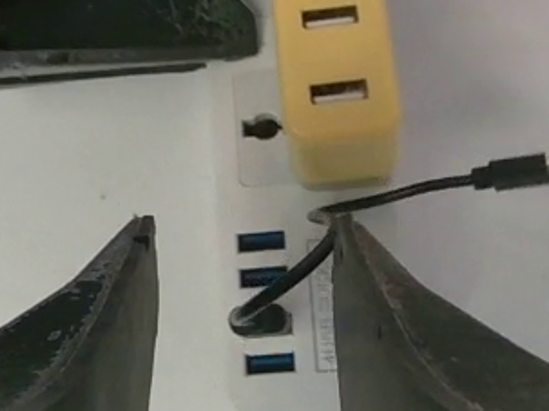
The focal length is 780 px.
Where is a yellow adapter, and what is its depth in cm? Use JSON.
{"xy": [341, 122], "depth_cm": 16.5}
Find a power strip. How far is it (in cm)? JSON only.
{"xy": [288, 390], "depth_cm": 22.1}
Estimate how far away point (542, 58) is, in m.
0.242
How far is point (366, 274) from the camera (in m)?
0.112
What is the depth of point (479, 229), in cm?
22.9
